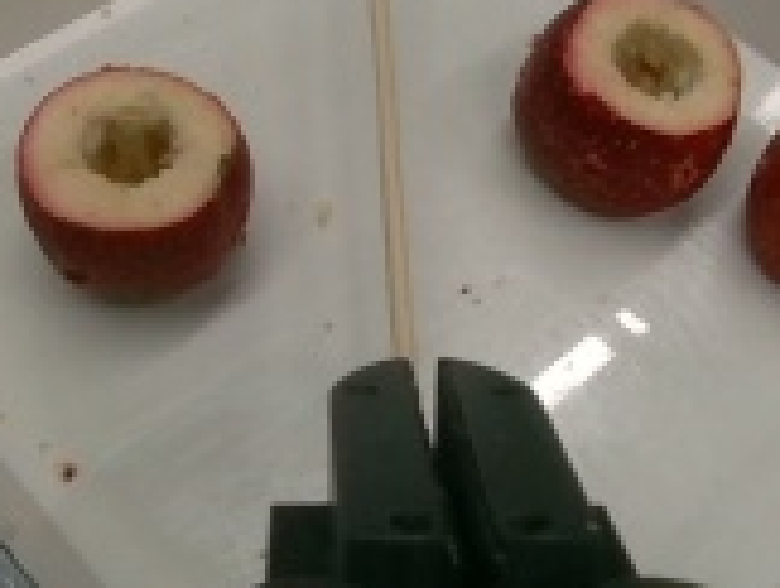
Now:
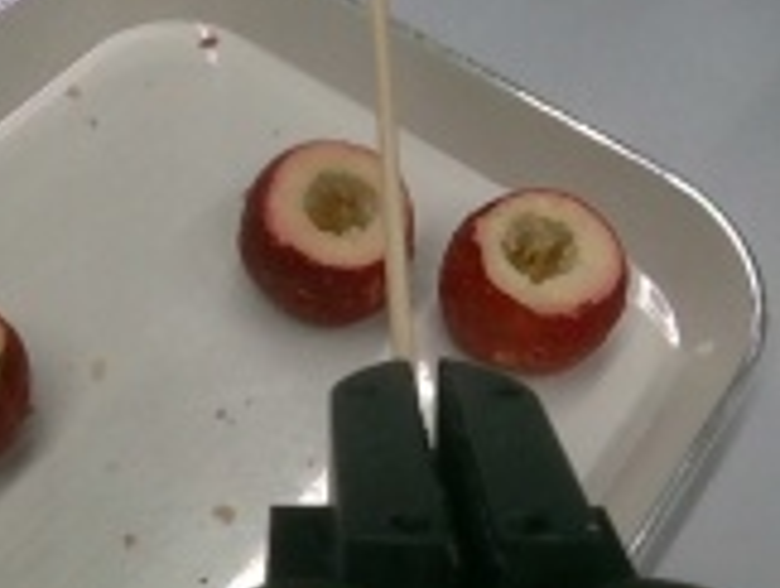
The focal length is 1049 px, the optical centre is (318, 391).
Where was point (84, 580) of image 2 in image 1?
[277, 451]
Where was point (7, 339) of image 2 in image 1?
[236, 143]
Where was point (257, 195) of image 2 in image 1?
[555, 36]
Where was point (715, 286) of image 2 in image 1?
out of view
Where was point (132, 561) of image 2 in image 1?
hidden
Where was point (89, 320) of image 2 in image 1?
[319, 160]
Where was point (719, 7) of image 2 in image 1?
out of view
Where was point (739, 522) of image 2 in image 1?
out of view
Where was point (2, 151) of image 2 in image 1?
out of view
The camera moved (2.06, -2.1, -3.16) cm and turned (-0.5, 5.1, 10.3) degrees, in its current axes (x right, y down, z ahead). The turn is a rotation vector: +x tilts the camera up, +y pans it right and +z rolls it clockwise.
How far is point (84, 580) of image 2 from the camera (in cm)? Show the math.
In image 1: (277, 451)
Lens distortion: small
Corrected for the turn = (277, 451) rotated by (0.5, -5.1, -10.3) degrees = (194, 457)
Parallax in y = 457 - 580 = -123 px
Pixels from centre = 457 - 391 = 66 px
Depth = (focal length * move down - pixels from centre * move ahead) / parallax = (1049 * (-2.1) - 66 * (-3.16)) / (-123) = (-2202.9 - (-208.56)) / (-123) = -1994.34 / (-123) = 16.2 cm
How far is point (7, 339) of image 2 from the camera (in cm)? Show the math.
In image 1: (236, 143)
Lens distortion: small
Corrected for the turn = (236, 143) rotated by (0.5, -5.1, -10.3) degrees = (97, 157)
Parallax in y = 157 - 339 = -182 px
Pixels from centre = 157 - 391 = -234 px
Depth = (focal length * move down - pixels from centre * move ahead) / parallax = (1049 * (-2.1) - (-234) * (-3.16)) / (-182) = (-2202.9 - 739.44) / (-182) = -2942.34 / (-182) = 16.2 cm
